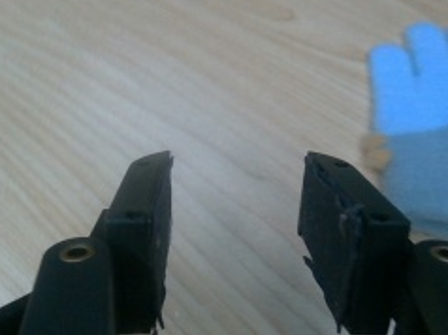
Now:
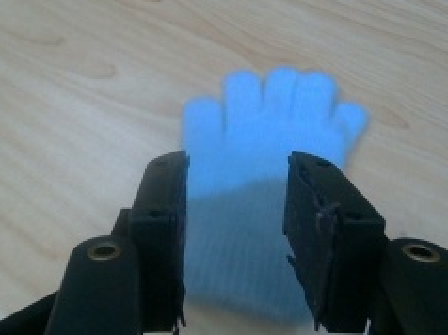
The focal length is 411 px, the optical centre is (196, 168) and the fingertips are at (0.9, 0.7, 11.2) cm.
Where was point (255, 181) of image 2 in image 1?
out of view
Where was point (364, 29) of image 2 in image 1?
out of view
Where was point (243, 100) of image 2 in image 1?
[431, 52]
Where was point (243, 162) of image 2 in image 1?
[444, 108]
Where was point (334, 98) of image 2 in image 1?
out of view
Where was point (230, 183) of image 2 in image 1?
[434, 125]
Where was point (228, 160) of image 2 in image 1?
[428, 105]
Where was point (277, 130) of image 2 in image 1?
out of view
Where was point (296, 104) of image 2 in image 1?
out of view
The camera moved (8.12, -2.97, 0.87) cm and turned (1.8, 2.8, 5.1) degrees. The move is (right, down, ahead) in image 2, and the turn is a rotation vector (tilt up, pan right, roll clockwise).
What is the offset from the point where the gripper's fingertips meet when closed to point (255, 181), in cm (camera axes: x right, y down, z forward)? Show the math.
In image 1: out of view, so can't triangulate
Estimated depth ≈ 17.8 cm
Right of the camera = (x − centre x) × depth / focal length = (255 − 196) × 17.8 / 411 = 2.6 cm
Down from the camera = (y − centre y) × depth / focal length = (181 − 168) × 17.8 / 411 = 0.6 cm
Offset = (right, down, depth) − fingertips = (2.6, 0.6, 17.8) − (0.9, 0.7, 11.2) = (1.7, -0.1, 6.6) cm
Between the fingers? no
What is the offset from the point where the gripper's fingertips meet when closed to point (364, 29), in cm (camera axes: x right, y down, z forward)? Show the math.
In image 1: out of view, so can't triangulate
Estimated depth ≈ 24.2 cm
Right of the camera = (x − centre x) × depth / focal length = (364 − 196) × 24.2 / 411 = 9.9 cm
Down from the camera = (y − centre y) × depth / focal length = (29 − 168) × 24.2 / 411 = -8.2 cm
Offset = (right, down, depth) − fingertips = (9.9, -8.2, 24.2) − (0.9, 0.7, 11.2) = (9.0, -8.9, 13.0) cm
Between the fingers? no
